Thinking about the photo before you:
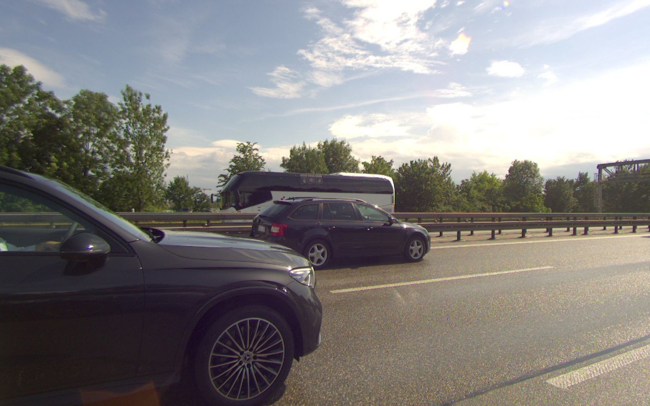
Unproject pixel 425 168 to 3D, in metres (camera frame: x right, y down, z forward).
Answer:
(11.98, -3.90, 46.11)

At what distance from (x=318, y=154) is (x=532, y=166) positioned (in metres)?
38.3

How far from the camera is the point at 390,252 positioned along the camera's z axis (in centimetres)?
918

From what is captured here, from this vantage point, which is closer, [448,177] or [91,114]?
[91,114]

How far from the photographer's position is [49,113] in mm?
31174

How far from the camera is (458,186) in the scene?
57895 millimetres

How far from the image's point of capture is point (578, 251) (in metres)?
11.4

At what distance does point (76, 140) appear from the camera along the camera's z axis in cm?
3030

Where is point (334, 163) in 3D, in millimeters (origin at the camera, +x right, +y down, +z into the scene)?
(1192, -4399, 45462)

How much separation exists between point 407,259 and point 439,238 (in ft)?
17.1

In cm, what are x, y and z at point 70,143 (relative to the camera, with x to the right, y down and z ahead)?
(-2206, -494, 3427)

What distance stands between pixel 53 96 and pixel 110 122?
181 inches

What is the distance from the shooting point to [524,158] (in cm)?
5994

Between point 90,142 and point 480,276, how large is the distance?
34793 millimetres

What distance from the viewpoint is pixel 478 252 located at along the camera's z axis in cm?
1075

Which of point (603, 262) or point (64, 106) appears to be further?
point (64, 106)

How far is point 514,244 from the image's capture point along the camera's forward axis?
12488 mm

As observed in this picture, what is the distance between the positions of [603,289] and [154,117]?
109 ft

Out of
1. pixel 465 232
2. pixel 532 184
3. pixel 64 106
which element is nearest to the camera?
pixel 465 232

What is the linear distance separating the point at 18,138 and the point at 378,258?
1407 inches

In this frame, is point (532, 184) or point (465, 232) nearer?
point (465, 232)

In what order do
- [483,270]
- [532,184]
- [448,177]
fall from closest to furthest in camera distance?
[483,270] → [448,177] → [532,184]

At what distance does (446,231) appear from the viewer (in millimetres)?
17655
